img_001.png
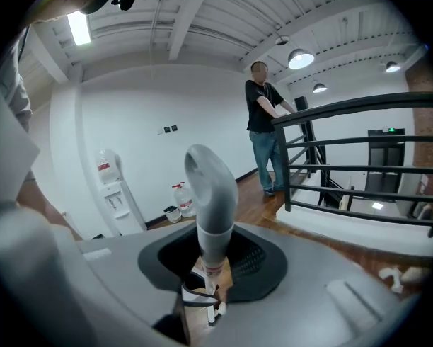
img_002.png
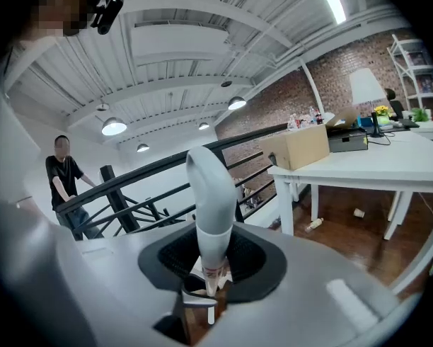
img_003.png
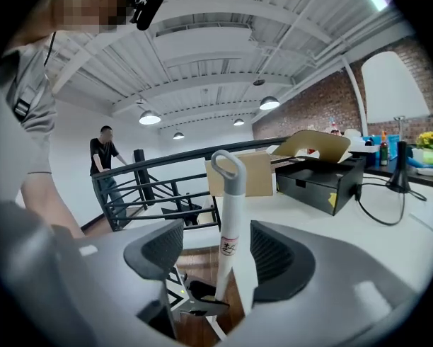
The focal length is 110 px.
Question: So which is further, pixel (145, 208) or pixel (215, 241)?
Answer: pixel (145, 208)

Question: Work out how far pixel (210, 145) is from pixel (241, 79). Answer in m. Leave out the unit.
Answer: 4.08

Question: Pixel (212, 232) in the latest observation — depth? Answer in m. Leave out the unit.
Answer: 1.09

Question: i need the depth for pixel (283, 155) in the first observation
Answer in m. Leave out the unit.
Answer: 0.81

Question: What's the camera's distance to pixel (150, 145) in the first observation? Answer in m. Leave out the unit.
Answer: 1.43

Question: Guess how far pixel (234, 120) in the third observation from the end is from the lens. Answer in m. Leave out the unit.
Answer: 2.15

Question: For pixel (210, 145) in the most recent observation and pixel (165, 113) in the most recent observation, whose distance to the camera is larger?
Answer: pixel (210, 145) in the most recent observation

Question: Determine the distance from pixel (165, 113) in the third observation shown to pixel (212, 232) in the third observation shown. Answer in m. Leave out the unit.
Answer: 4.76

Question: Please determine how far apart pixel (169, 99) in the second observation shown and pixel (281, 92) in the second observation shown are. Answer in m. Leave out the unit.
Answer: 3.54

